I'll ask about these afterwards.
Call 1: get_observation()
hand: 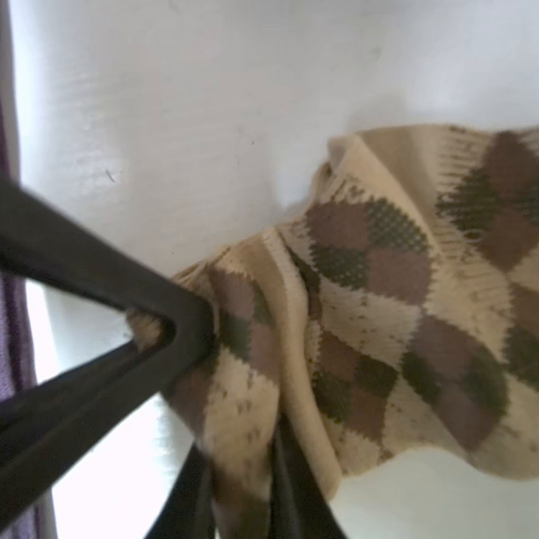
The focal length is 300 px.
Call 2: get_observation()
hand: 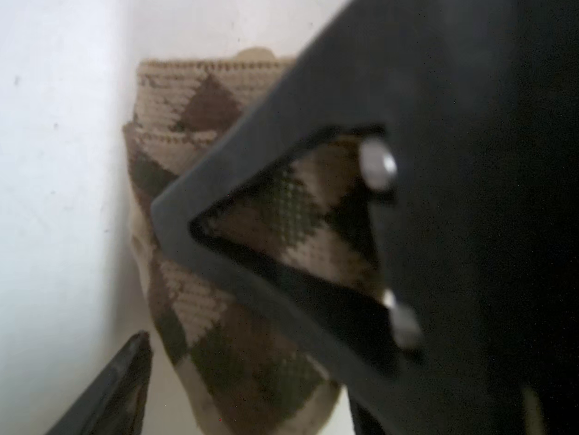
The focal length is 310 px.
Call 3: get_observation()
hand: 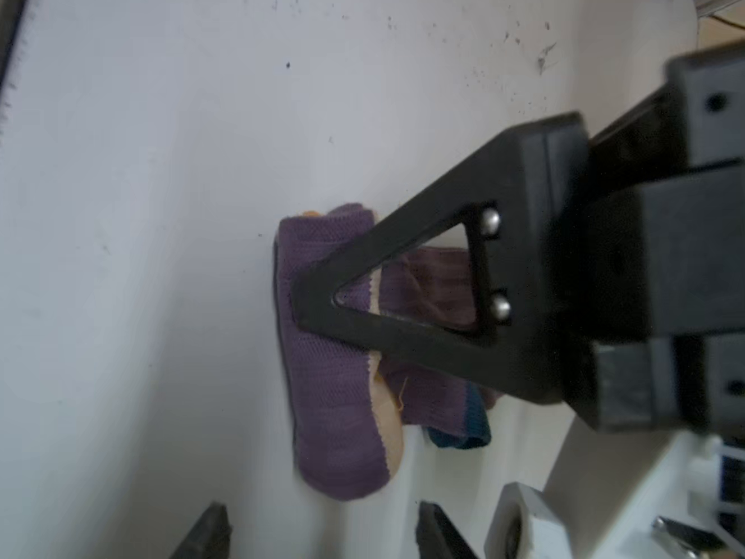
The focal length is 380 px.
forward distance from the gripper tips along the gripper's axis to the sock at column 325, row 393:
0.045 m
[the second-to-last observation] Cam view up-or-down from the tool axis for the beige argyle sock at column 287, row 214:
up
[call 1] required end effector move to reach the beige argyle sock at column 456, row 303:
0.062 m to the right, 0.039 m up, 0.009 m forward
